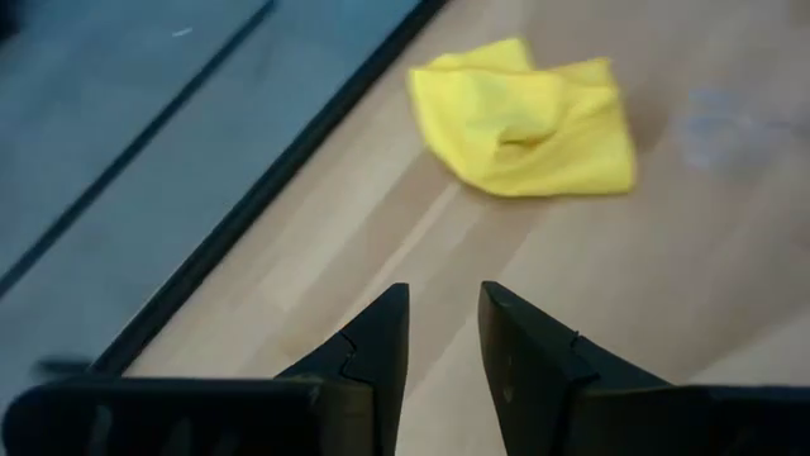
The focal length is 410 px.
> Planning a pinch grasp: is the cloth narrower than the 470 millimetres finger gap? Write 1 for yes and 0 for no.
1
